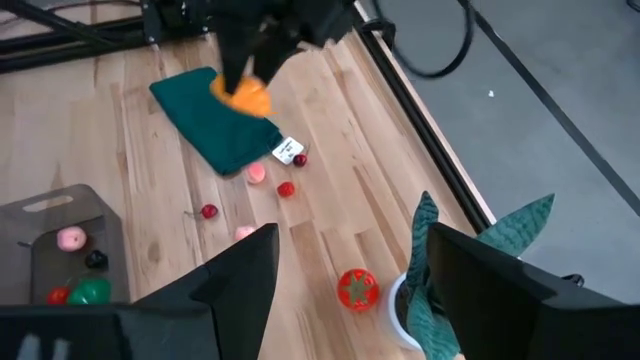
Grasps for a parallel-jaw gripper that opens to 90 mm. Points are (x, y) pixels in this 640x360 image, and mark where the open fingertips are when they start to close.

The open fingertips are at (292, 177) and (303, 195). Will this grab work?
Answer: No

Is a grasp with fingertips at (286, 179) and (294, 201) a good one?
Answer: Yes

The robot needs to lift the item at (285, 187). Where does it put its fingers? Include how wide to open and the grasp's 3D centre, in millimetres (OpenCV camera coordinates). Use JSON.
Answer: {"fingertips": [[281, 181], [290, 202]], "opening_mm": 41, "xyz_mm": [-65, 18, 526]}

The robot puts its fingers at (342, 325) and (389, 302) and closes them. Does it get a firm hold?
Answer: No

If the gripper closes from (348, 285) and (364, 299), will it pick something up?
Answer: No

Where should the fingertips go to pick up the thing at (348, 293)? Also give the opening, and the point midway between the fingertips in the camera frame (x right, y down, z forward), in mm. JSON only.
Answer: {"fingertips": [[335, 273], [377, 311]], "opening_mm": 76, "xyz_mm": [41, 154, 445]}

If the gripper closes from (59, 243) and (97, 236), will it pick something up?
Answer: Yes

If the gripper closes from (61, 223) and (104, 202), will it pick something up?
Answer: No

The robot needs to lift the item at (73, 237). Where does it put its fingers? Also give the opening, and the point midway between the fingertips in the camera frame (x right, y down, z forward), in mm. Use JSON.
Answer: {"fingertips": [[51, 248], [105, 237]], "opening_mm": 72, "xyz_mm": [-360, 90, 466]}

